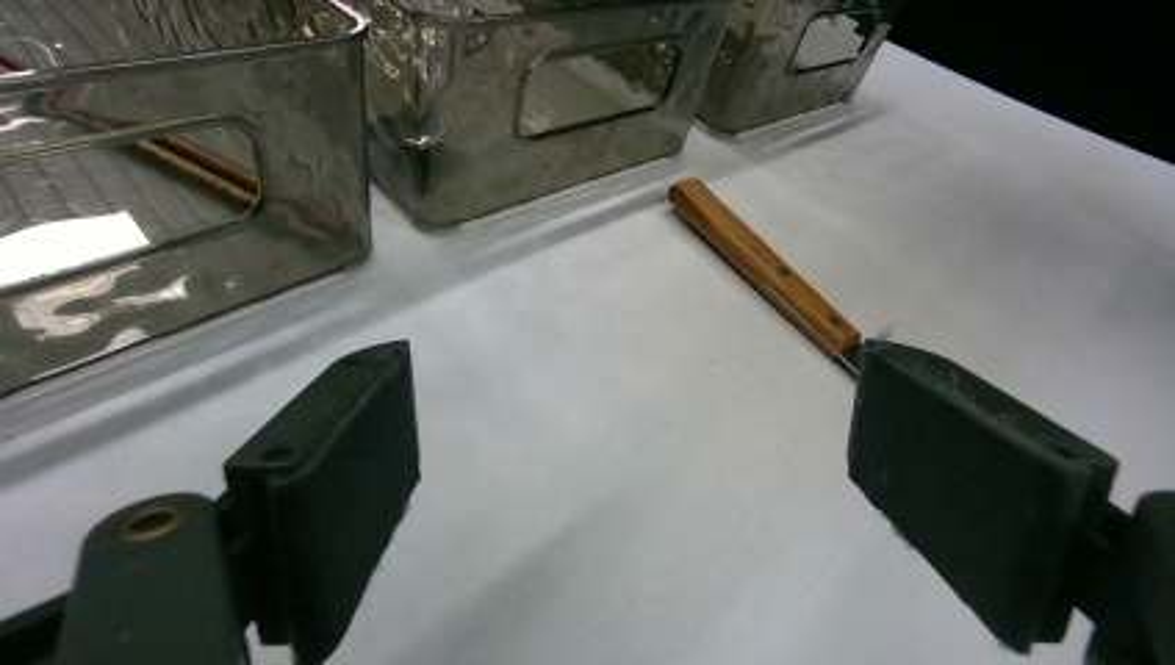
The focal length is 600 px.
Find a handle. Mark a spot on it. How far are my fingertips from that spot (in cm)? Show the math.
Where the fingertips would meet: pixel (638, 372), depth ≈ 11.4 cm
Handle: pixel (699, 206), depth ≈ 24.8 cm
Forward = object depth - fingertip depth = 24.8 - 11.4 = 13.4 cm
Right of the fingertips ≈ 3.7 cm
Down from the fingertips ≈ -6.0 cm
Straight-line distance = √(forward² + right² + down²) = √(13.4² + 3.7² + (-6.0)²) = 15.1 cm
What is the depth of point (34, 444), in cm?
14.1
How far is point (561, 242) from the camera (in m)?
0.235
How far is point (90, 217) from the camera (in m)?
0.193
